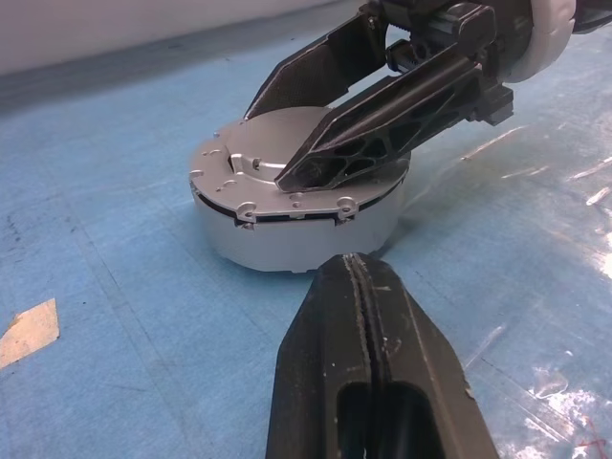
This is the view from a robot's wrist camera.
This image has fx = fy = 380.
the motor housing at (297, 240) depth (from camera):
135 millimetres
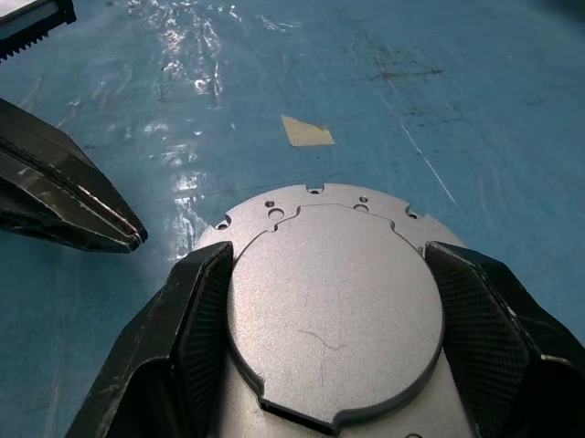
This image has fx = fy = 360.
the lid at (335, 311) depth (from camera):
85 millimetres
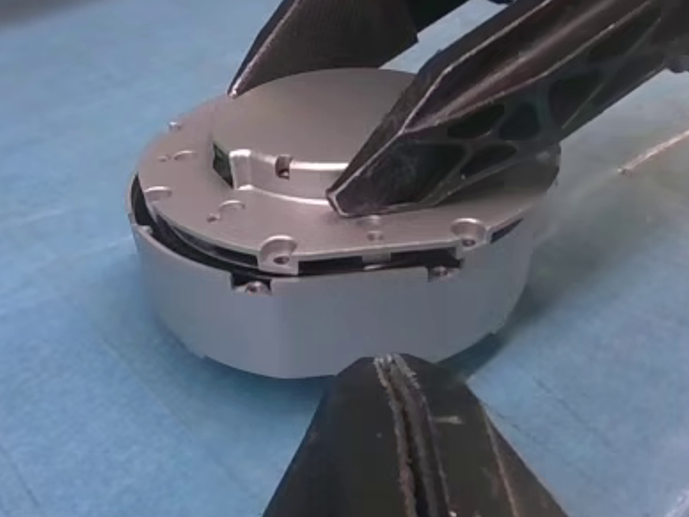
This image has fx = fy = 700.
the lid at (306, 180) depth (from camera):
136 millimetres
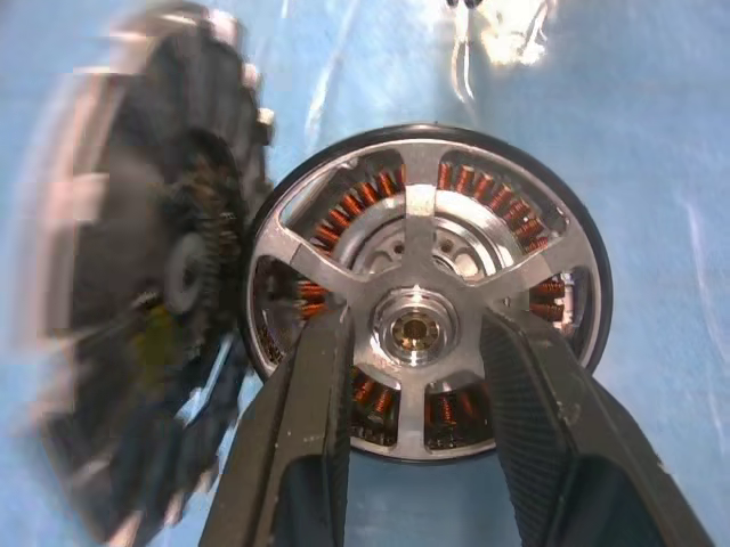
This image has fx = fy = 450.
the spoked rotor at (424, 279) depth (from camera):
96 millimetres
